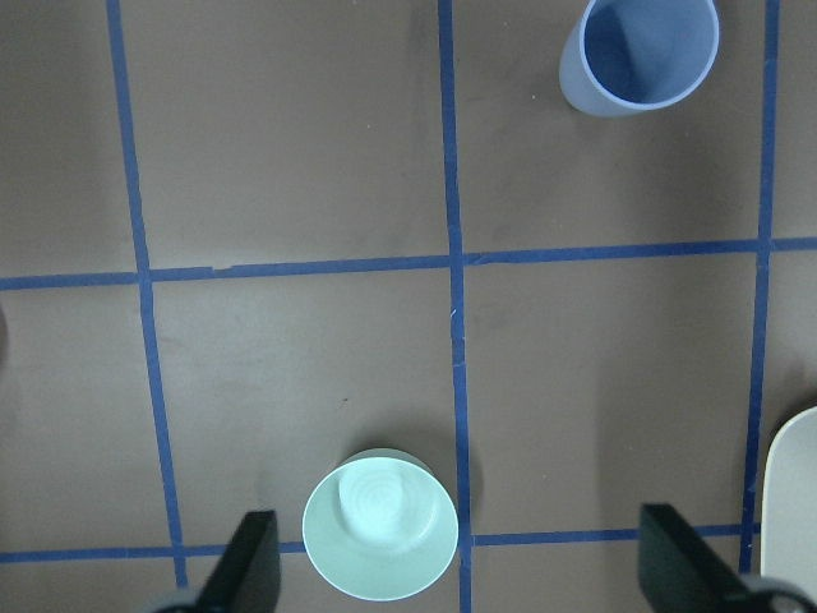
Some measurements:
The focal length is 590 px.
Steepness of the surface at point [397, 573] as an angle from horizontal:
73 deg
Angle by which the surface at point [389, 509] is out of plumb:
90 deg
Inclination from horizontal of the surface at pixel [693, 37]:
84 deg
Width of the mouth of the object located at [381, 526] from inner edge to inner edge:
0.110 m
